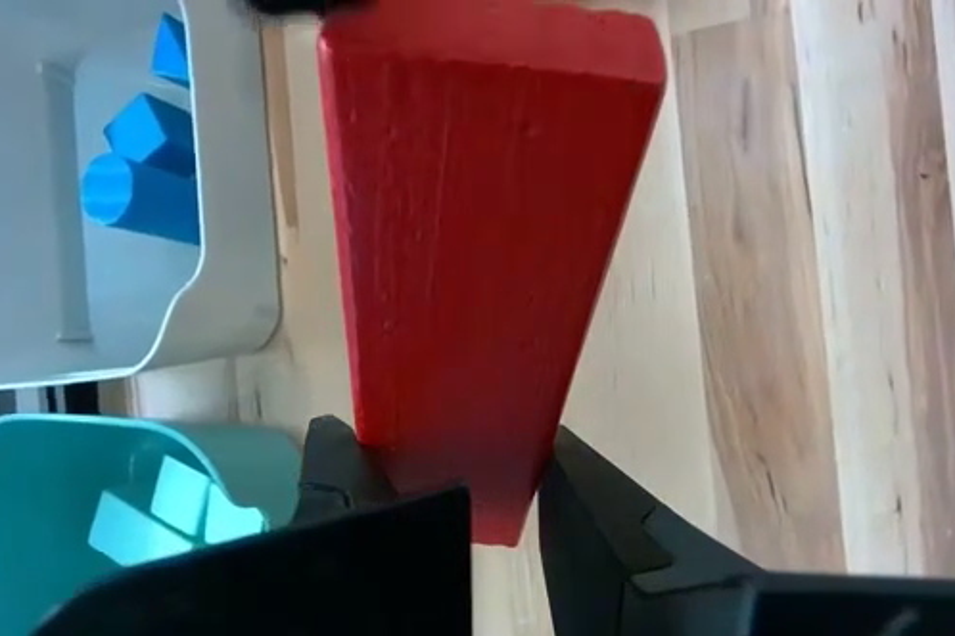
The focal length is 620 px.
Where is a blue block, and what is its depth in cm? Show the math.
Position in the image: (140, 200)
Opposite edges: (136, 230), (152, 167)
Size in the image = sqrt((152 - 136)^2 + (230 - 167)^2) = 65 px
Physical size: about 2.8 cm
Depth = focal length * physical size / size in the image = 620 * 2.8 / 65 = 26.7 cm
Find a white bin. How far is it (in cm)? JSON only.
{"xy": [64, 299], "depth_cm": 32.7}
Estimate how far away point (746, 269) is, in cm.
23.4
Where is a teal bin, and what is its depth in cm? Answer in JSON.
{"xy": [91, 491], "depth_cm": 31.2}
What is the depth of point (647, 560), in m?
0.064
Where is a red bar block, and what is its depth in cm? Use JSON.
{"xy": [491, 94], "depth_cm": 5.3}
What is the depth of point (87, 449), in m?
0.303
